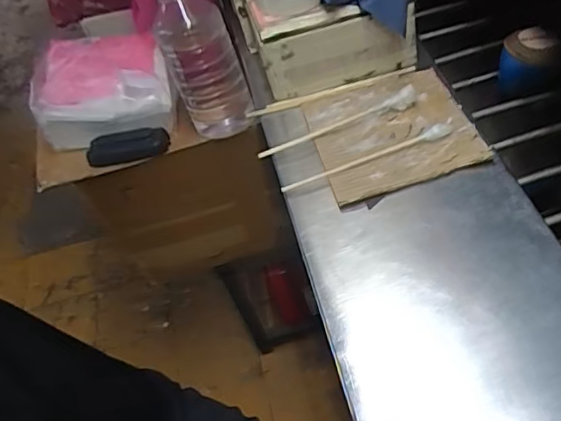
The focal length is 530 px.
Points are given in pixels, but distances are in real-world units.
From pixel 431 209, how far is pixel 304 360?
89.3 centimetres

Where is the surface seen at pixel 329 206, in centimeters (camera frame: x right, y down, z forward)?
(5.3, -0.4, 57.0)

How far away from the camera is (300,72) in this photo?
2.251 feet

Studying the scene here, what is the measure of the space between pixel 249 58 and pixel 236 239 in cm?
33.1

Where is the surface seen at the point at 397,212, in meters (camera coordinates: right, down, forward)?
(0.123, 0.002, 0.545)

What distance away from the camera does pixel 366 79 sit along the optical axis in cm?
69.8

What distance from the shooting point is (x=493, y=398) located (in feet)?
1.288

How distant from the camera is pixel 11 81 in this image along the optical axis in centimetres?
254.1

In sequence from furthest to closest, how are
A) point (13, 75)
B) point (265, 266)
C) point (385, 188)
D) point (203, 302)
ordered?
point (13, 75), point (203, 302), point (265, 266), point (385, 188)

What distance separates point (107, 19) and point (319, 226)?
0.656 metres

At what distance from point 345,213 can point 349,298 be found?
4.21 inches

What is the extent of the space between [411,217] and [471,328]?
13.9 cm

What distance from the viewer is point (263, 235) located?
3.268ft

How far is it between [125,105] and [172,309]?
852 millimetres

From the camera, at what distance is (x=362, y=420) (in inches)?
16.12

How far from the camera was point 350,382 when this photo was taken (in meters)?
0.431

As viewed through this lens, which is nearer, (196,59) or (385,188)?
(385,188)

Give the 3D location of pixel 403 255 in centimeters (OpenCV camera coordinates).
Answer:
(12.0, 4.4, 50.5)

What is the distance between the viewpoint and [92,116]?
81.0 centimetres

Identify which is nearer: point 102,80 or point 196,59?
point 196,59

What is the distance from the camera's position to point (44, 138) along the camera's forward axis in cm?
83.7

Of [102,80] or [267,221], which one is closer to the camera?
[102,80]

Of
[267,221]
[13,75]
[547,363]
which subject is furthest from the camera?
[13,75]
